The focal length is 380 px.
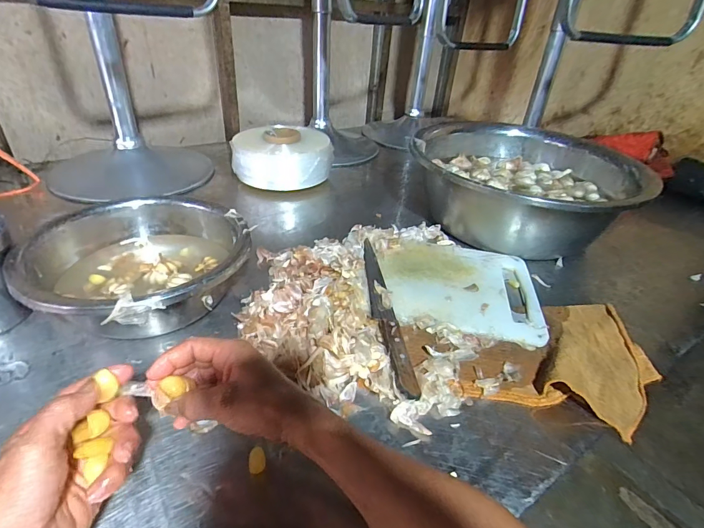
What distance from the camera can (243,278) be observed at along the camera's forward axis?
63.6 centimetres

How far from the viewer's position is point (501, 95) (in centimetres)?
146.7

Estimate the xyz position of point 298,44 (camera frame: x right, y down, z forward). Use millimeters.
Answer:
(-181, -745, 1283)

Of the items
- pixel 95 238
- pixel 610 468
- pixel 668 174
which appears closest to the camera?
pixel 95 238

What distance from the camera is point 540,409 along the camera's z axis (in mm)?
468

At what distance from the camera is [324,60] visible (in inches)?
42.83

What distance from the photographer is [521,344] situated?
54.7 centimetres

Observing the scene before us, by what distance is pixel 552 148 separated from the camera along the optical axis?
0.855 m

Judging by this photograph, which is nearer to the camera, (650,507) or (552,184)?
(552,184)

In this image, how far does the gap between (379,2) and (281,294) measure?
4.224 ft

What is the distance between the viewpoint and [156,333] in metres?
0.513

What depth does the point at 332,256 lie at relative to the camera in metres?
0.658

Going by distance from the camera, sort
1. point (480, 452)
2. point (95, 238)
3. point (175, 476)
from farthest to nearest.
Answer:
point (95, 238), point (480, 452), point (175, 476)

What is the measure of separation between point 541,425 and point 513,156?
2.325ft

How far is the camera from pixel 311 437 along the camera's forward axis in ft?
1.063

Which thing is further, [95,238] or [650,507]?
[650,507]

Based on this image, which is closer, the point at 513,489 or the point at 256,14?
the point at 513,489

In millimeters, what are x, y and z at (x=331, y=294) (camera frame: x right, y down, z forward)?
(-32, 48, 582)

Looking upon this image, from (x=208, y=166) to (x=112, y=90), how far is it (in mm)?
264

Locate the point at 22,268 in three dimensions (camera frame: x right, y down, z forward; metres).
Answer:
(-0.408, 0.006, 0.468)

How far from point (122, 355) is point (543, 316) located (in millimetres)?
608

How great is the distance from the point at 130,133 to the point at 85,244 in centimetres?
51.0

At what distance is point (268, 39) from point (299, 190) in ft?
2.014
